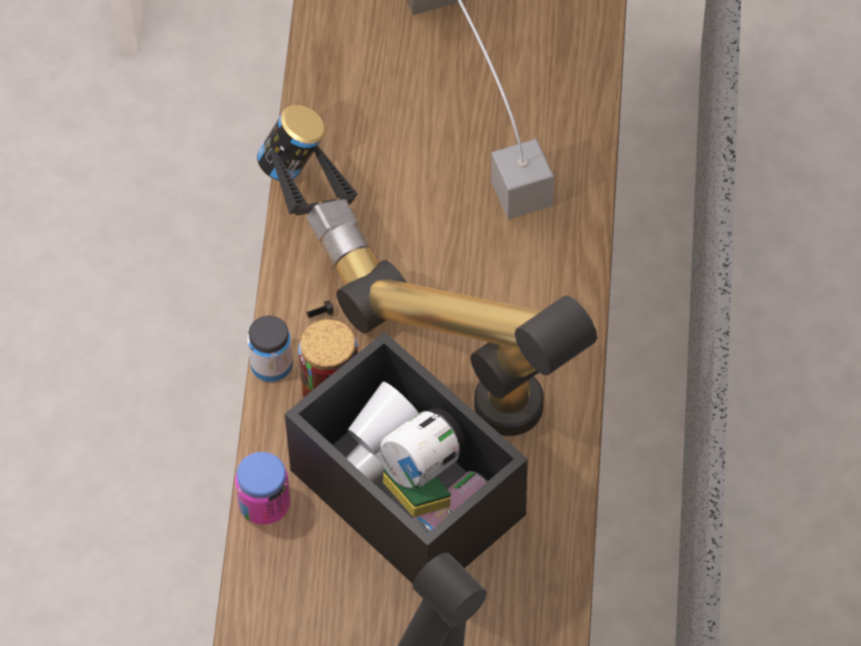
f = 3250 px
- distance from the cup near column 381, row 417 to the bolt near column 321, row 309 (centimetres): 30
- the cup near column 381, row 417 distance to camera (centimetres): 475
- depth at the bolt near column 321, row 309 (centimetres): 499
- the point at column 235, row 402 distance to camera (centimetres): 585
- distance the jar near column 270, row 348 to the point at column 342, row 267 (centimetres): 19
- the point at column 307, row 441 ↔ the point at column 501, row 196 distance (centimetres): 60
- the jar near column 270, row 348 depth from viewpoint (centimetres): 486
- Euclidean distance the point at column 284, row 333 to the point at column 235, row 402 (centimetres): 100
